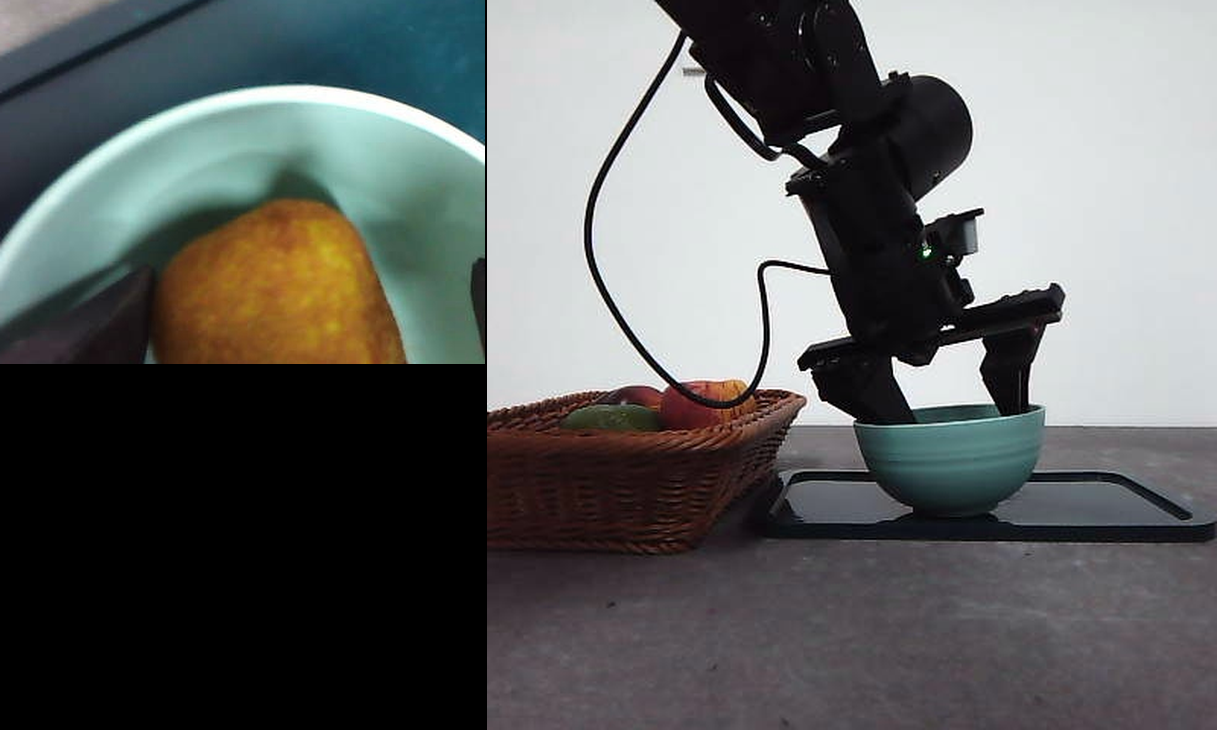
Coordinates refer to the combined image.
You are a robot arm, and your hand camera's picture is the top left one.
I want to know the distance between the gripper fingertips and the orange-brown fruit @ 282,322.
20 mm

